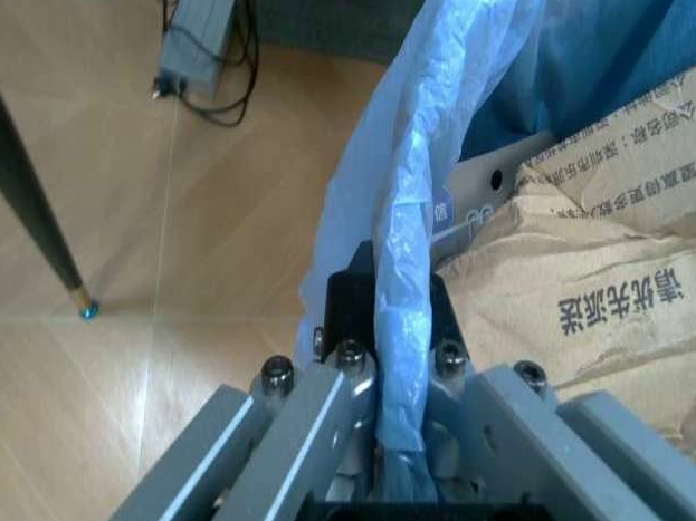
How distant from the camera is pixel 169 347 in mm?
745

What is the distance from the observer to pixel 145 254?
78.8 centimetres

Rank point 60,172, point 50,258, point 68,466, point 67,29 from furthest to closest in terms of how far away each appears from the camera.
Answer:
point 67,29, point 60,172, point 68,466, point 50,258

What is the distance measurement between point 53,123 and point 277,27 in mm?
571

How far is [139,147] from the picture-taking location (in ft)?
2.80

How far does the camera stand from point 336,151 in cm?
96.4

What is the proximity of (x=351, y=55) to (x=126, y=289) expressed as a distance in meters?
0.76

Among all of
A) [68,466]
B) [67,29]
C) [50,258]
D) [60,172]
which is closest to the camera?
[50,258]

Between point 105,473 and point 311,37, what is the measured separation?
916mm

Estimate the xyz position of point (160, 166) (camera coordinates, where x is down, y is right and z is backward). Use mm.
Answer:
(-166, -443, -853)

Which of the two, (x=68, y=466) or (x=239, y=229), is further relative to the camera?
(x=239, y=229)

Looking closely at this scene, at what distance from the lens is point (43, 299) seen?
28.30 inches

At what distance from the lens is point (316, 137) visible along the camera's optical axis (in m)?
0.97

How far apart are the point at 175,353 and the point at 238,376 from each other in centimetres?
13.3

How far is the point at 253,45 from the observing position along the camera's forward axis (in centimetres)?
101.3

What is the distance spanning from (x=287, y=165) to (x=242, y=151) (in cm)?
11.4

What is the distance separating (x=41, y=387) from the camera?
676 millimetres

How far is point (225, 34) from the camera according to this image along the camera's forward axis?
3.130 ft

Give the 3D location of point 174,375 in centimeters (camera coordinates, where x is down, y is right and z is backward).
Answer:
(17.6, -35.1, -73.1)

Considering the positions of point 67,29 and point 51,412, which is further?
point 67,29

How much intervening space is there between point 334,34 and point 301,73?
0.413ft

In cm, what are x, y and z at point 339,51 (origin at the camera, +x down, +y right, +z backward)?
(-45.7, -2.4, -105.5)

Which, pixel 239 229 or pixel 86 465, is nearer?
pixel 86 465
